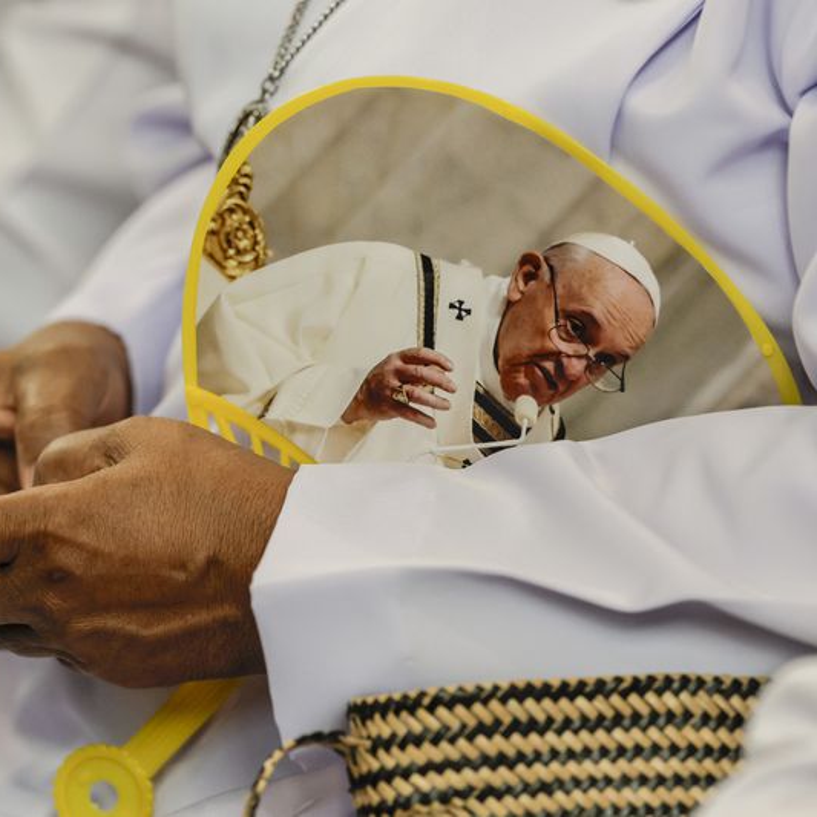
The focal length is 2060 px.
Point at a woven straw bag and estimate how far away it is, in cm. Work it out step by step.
Position in the image: (541, 748)
Edge pixels: (261, 771), (739, 734)
Apparent size = √((739 - 261)² + (771 - 734)²) = 479 px
Actual size ≈ 18.0 cm
Depth = focal length × actual size / apparent size = 2060 × 18.0 / 479 = 77.4 cm
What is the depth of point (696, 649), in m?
0.805
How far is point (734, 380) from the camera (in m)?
0.861
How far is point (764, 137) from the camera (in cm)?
86.9
